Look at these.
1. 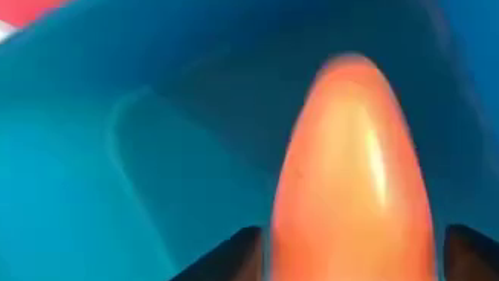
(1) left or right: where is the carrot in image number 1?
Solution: Right.
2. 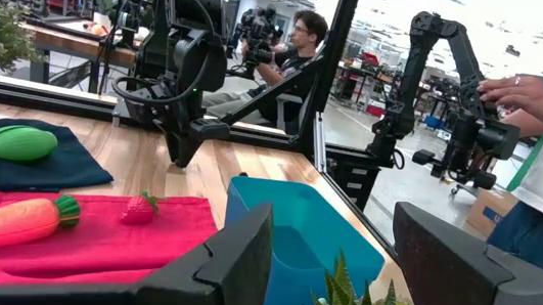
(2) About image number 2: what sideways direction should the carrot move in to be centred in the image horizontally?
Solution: Right.
